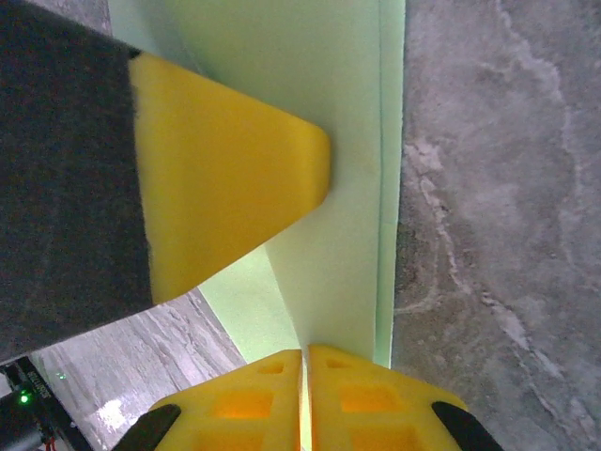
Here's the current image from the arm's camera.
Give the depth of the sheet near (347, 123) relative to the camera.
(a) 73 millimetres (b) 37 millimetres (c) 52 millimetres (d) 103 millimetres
a
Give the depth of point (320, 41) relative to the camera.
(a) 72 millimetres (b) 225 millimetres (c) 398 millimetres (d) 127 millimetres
a
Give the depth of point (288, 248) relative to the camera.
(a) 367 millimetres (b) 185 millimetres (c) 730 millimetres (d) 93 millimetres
d
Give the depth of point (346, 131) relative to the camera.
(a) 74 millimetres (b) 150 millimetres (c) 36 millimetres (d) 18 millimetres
a
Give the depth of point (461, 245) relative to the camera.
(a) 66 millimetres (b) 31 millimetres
a
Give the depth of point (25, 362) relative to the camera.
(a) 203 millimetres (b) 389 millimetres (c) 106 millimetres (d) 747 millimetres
b
